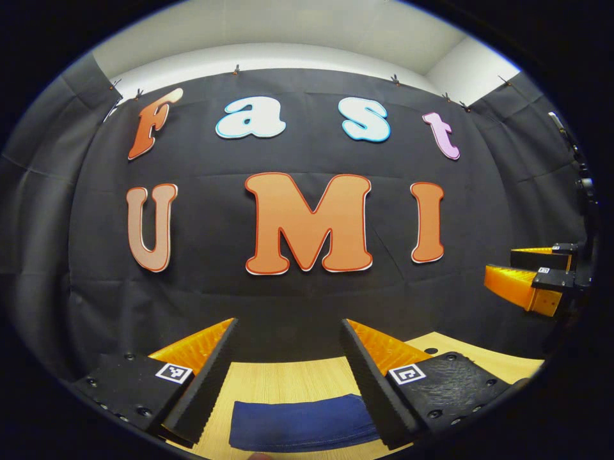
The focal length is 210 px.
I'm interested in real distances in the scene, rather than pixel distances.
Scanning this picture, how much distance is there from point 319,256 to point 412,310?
41.8 cm

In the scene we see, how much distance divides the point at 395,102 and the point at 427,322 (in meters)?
0.99

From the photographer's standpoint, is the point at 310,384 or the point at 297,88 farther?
the point at 297,88

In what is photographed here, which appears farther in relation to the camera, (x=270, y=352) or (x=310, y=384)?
(x=270, y=352)

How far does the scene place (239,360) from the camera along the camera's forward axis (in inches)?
21.51

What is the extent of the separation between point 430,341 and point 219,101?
54.14 inches

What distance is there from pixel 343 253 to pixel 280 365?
1.735 feet

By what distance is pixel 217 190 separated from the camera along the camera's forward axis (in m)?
0.55

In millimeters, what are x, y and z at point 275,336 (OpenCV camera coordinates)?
(-95, 385, 559)

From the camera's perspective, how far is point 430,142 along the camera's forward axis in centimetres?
61.4

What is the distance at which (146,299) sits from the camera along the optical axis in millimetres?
503

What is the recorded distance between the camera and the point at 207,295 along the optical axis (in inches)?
21.09

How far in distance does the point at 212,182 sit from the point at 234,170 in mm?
79

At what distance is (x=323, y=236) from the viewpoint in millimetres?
547

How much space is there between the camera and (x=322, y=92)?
1.993 ft

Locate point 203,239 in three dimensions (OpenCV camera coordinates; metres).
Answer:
(-0.303, 0.033, 0.538)

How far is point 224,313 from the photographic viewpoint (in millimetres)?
540

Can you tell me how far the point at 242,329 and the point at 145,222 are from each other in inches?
20.51

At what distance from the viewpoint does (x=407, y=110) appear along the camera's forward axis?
24.15 inches

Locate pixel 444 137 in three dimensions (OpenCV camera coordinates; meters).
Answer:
(0.586, -0.441, 0.620)
